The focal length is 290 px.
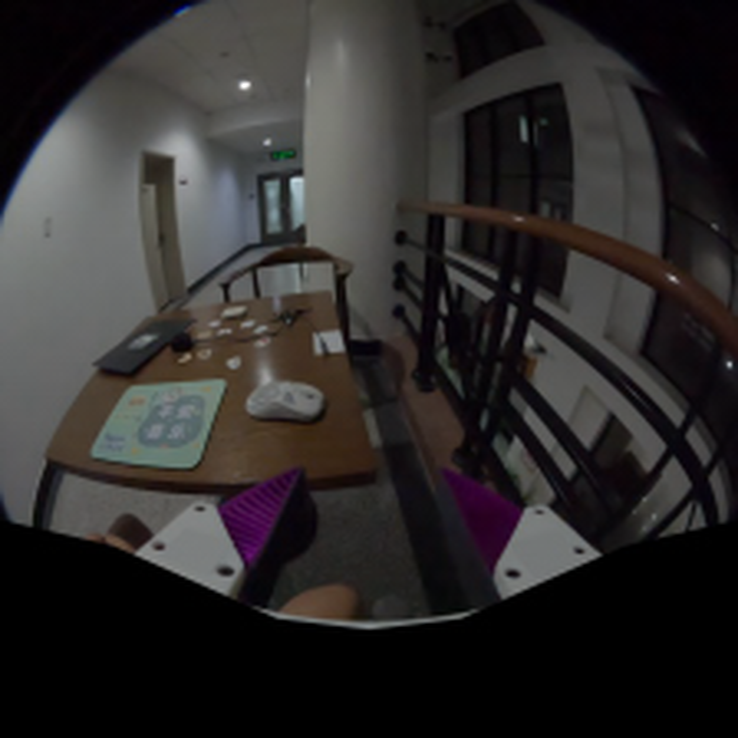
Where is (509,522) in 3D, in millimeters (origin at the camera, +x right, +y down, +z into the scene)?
(57, 63, 95)

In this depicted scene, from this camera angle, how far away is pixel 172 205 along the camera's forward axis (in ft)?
8.647

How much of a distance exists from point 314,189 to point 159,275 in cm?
285.1

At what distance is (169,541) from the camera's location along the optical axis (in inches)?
2.61

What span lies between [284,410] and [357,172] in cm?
153.7

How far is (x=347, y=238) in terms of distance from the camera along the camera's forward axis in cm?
162.9

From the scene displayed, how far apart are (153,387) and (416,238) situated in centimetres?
169.1

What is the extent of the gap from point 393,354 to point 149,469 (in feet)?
5.468

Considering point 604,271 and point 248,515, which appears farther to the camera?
point 604,271

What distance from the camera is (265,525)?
97 millimetres

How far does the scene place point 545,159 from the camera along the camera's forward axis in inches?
118.75

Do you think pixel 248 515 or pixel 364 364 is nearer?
pixel 248 515

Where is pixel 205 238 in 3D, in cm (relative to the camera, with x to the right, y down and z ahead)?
(-283.7, -223.8, 404.1)

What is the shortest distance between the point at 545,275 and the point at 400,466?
4.211m

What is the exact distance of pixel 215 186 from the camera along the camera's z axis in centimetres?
392.7

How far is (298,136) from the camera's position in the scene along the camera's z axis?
13.715 ft

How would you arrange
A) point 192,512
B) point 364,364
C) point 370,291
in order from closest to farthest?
point 192,512, point 370,291, point 364,364

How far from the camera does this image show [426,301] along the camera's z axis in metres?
1.329

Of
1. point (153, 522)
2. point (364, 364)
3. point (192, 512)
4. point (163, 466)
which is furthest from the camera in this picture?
point (364, 364)

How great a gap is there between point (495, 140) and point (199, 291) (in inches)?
241.48

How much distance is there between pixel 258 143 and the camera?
421.5 centimetres

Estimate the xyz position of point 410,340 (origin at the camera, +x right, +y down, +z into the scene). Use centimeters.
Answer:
(27.5, -18.2, 193.2)

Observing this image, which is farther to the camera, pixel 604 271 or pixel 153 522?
pixel 604 271
